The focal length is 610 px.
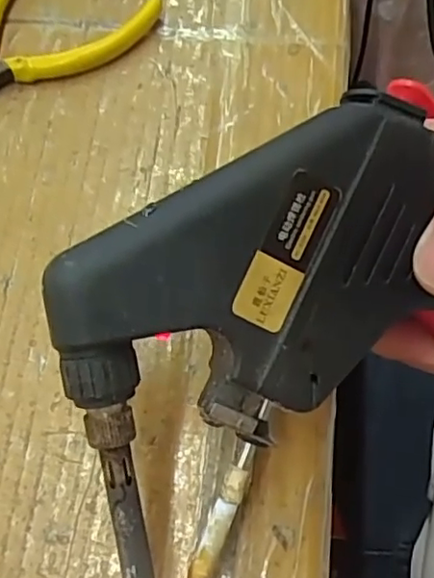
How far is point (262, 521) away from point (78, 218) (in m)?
0.125

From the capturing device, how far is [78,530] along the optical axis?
185 millimetres

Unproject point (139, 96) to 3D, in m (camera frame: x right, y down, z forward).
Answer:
(-0.031, -0.077, 0.249)

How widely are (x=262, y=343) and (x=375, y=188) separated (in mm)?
50

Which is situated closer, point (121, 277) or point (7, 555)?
point (121, 277)

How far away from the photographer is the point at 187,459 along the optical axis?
194 millimetres

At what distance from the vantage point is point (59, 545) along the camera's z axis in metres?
0.183

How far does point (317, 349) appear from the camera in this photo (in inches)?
6.32

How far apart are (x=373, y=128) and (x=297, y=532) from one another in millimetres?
118

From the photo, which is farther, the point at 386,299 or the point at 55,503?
the point at 55,503

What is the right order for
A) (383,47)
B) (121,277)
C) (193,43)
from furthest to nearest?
1. (383,47)
2. (193,43)
3. (121,277)

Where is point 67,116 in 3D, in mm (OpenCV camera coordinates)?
(-60, -68, 246)

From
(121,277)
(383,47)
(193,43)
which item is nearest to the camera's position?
(121,277)

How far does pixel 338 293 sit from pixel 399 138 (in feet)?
0.141

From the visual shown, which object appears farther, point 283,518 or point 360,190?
point 283,518

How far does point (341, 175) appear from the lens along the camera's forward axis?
15.8 centimetres

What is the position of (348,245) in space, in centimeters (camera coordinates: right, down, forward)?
(3.4, -1.1, 16.1)

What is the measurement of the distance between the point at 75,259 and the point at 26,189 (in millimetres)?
102

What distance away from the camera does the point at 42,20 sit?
0.873 ft

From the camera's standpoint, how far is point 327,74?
252 millimetres

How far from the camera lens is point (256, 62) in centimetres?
25.3

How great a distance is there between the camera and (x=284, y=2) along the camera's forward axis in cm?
26.6

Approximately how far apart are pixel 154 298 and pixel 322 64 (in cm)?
15.1
